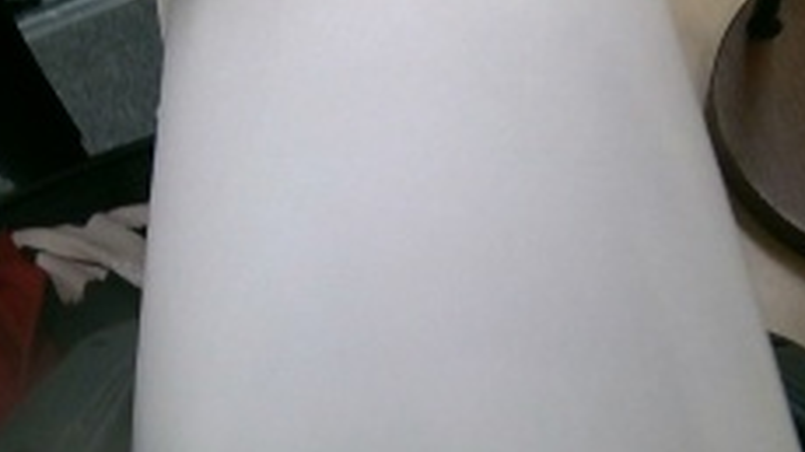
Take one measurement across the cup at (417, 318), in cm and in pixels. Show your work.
Actual span: about 5.6 cm
Opposite edges: (141, 318), (757, 318)
Apparent span = 757 - 141 = 616 px
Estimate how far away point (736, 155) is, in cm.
19.4
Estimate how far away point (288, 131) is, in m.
0.07
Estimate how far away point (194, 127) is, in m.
0.07
